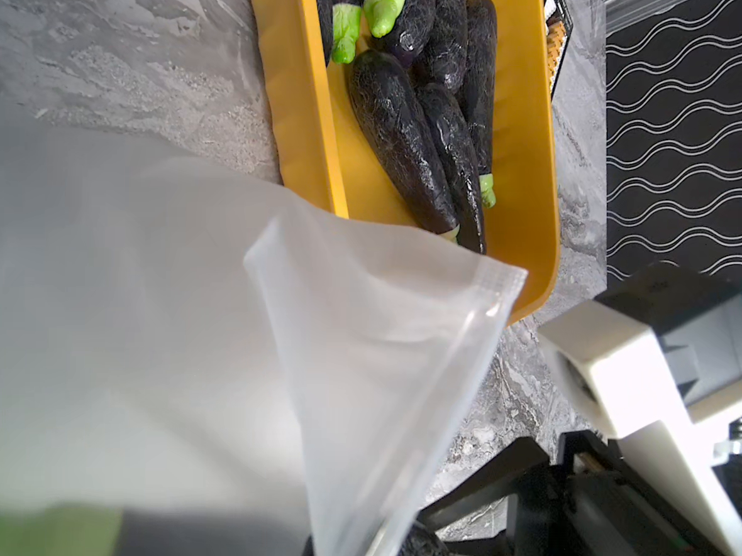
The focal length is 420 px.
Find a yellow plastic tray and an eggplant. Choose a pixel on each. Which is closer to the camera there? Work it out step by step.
Yellow plastic tray: pixel (331, 171), depth ≈ 20.1 cm
Eggplant: pixel (386, 105), depth ≈ 27.5 cm
Compare the depths: 20.1 < 27.5
Closer: yellow plastic tray
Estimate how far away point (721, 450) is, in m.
0.130
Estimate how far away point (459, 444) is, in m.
0.398
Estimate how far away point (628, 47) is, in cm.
65.3
